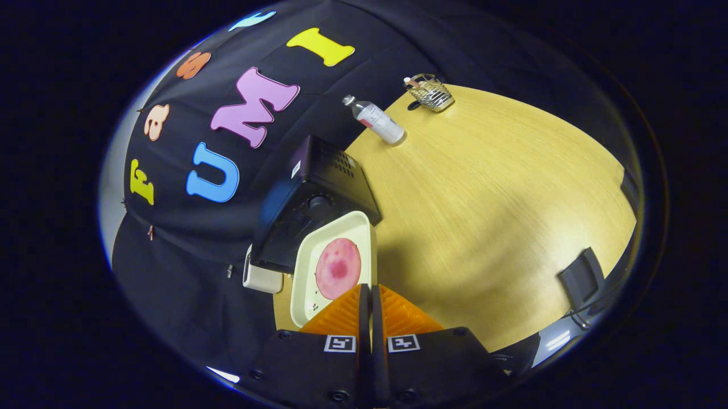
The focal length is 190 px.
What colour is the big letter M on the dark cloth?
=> Pinkish purple
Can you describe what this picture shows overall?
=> A fisheye view looks over a light wood table with a black boxy item, a pale tray holding something round and pink, a bottle and a metallic basket-like container. Dark cloth with colourful letters hangs behind it, and a gripper with orange fingers reaches in from the bottom.
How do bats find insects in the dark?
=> Many bats make high-pitched calls and listen for the echoes that bounce back.
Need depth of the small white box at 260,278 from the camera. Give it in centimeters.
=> 59.2 cm
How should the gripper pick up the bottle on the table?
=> Grip it gently around its body
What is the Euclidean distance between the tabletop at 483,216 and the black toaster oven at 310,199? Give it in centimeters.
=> 27.9 cm
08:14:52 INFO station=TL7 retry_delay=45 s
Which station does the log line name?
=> TL7
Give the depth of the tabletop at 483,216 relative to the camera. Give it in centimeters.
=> 24.3 cm
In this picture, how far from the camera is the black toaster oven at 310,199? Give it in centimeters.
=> 30.1 cm
